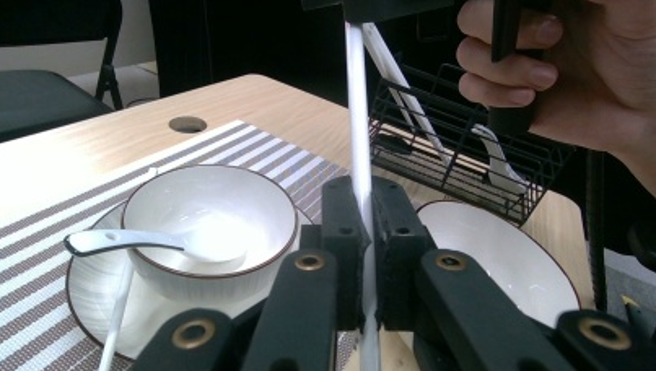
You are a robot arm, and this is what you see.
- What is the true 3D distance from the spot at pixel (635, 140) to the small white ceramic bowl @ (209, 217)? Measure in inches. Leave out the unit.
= 11.3
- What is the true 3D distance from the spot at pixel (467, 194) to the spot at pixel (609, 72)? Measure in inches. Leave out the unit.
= 11.0
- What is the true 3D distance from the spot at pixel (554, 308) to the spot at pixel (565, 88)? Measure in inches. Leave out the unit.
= 5.6
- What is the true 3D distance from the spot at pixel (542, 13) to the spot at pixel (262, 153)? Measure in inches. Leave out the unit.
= 13.6
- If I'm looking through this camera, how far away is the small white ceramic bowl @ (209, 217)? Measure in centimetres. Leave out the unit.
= 28.0
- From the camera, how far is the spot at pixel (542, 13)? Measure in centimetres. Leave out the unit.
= 17.1
